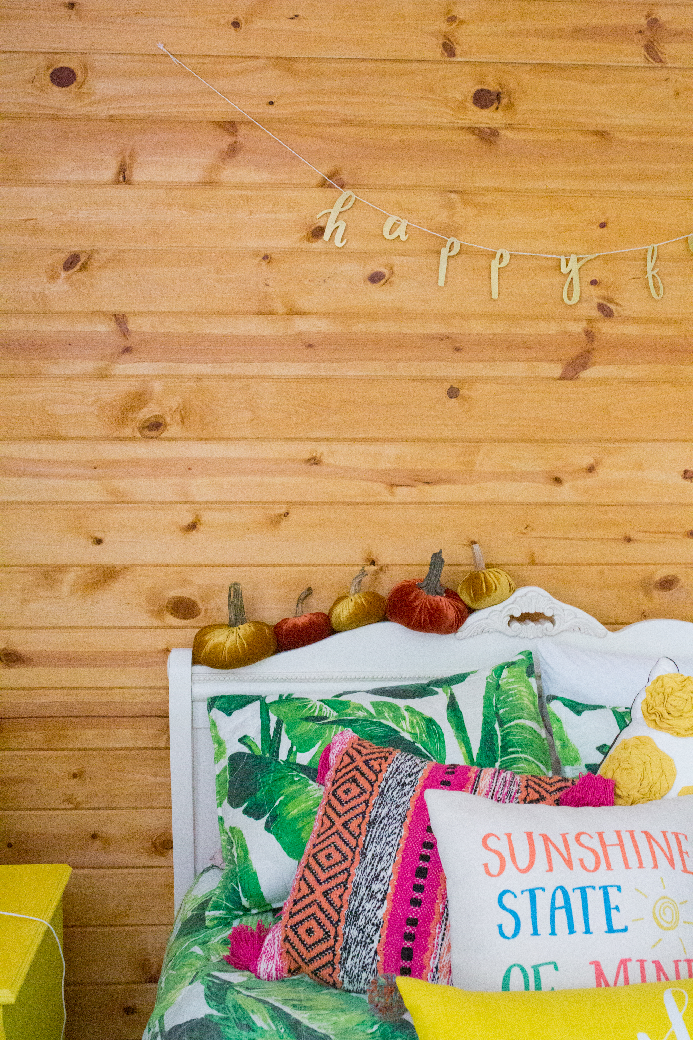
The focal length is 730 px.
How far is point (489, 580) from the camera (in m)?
1.52
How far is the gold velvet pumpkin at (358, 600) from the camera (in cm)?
151.0
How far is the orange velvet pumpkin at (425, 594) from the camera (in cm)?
148.1
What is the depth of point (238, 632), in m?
1.46
